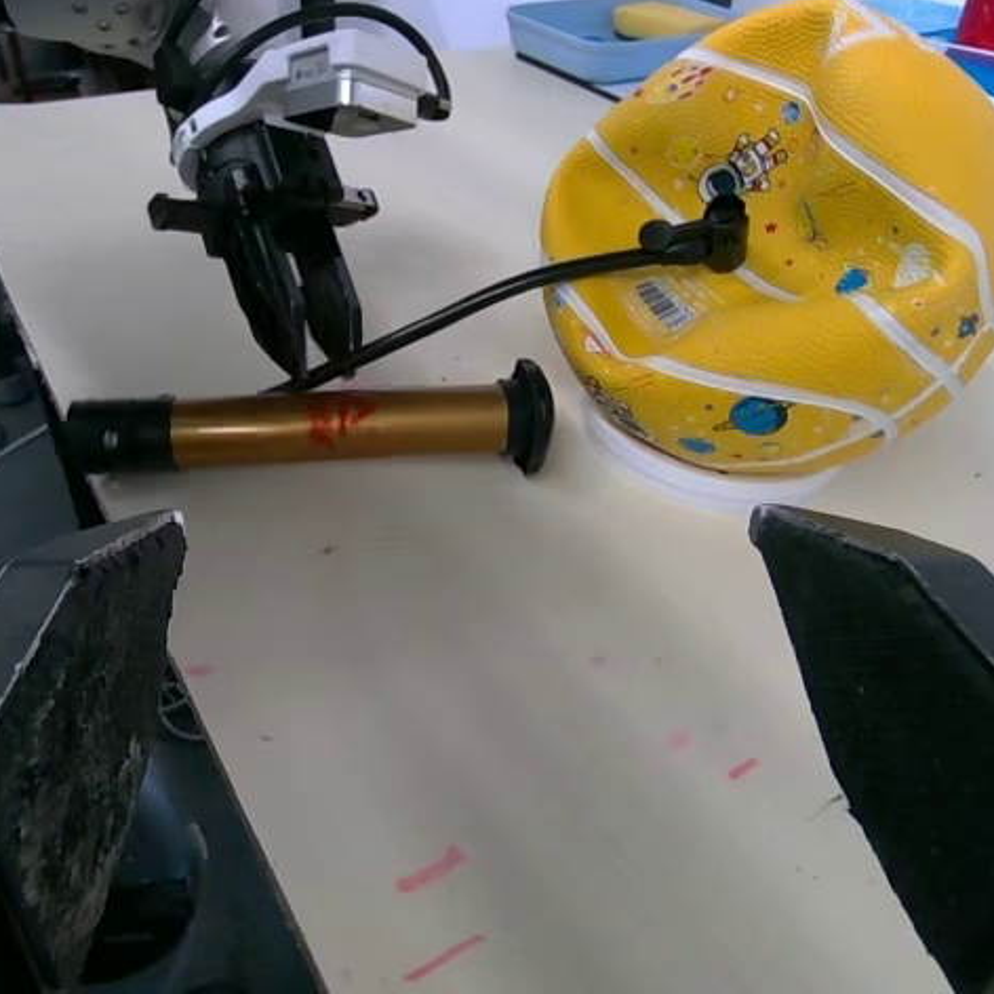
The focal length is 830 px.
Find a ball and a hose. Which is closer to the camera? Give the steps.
Ball: at (792, 239), depth ≈ 29.5 cm
Hose: at (460, 310), depth ≈ 33.5 cm
Comparison: 29.5 < 33.5
Closer to the camera: ball
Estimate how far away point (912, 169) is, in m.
0.261
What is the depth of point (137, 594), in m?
0.085
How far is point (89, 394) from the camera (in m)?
0.383
